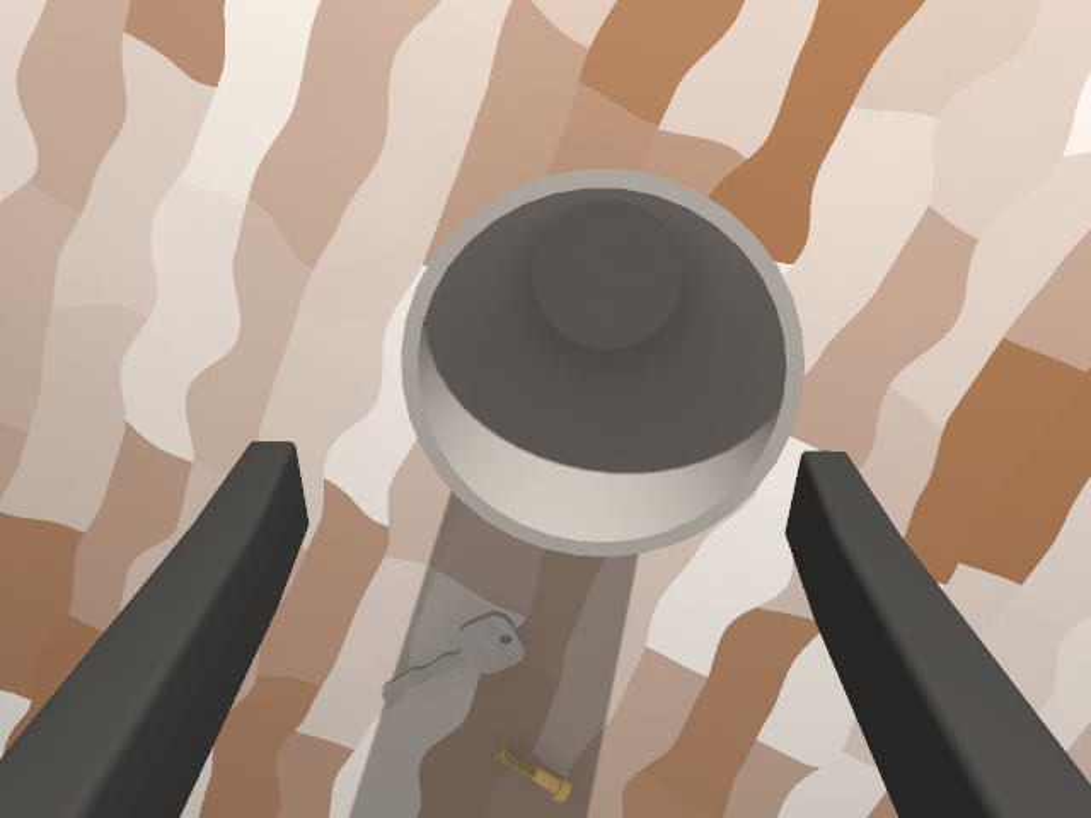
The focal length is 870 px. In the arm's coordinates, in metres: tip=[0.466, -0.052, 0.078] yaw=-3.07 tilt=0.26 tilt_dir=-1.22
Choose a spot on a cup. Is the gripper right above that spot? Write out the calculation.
Cup: at (602, 362)
Where the gripper would land: (583, 310)
Error right in the image ~ 0.007 m
Error up in the image ~ -0.013 m
Image right, in the arm's axes = (cos(yaw), sin(yaw)) = (cos(-3.07), sin(-3.07)) = (-0.997, -0.072)
Image up, in the arm's axes = (-sin(yaw), cos(yaw)) = (0.072, -0.997)
Move = error right * image right + error up * image up = 0.007 * (-0.997, -0.072) + (-0.013) * (0.072, -0.997) = (-0.008, 0.012) m
Goal = tip + move = (0.466, -0.052) + (-0.008, 0.012) = (0.458, -0.040) m
Distance to move = sqrt((-0.008)**2 + 0.012**2) = 0.014 m
Lined up (within 0.02 m)? 0.014 < 0.02, so yes
